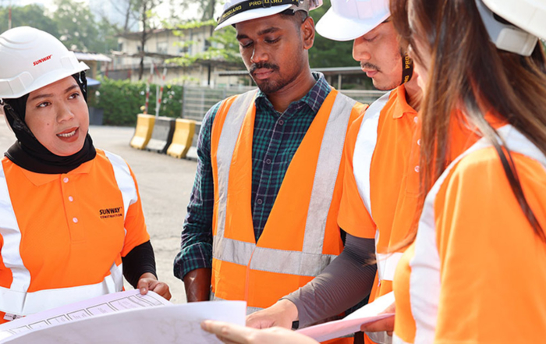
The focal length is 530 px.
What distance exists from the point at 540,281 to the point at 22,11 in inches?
3498

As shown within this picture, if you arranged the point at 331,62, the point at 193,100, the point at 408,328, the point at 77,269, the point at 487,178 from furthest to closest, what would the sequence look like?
the point at 331,62 > the point at 193,100 > the point at 77,269 > the point at 408,328 > the point at 487,178

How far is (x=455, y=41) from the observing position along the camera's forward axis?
3.32 ft

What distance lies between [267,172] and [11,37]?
129cm

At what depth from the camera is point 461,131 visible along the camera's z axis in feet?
3.41

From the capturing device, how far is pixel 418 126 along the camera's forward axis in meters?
1.22

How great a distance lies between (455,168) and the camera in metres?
0.97

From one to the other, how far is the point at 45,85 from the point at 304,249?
4.45 ft

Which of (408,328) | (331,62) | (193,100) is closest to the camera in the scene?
(408,328)

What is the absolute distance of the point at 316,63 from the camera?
106 ft

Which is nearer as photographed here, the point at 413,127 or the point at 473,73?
the point at 473,73

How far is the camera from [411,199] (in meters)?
1.69

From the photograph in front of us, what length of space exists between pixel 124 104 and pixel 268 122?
31.8 metres

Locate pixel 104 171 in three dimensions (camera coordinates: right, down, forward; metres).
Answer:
(-0.79, 0.00, 2.53)

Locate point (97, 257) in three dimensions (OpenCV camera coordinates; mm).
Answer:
(-772, 377, 2348)

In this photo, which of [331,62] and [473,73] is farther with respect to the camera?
[331,62]

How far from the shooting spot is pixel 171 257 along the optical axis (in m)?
6.22

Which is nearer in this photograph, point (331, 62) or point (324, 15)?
point (324, 15)

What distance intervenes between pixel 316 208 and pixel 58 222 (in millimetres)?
1105

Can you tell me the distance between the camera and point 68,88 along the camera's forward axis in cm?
246

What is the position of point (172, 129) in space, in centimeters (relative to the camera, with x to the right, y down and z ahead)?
(-301, -129, 1605)

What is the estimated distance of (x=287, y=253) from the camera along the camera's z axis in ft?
7.53

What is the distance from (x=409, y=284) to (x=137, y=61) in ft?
205
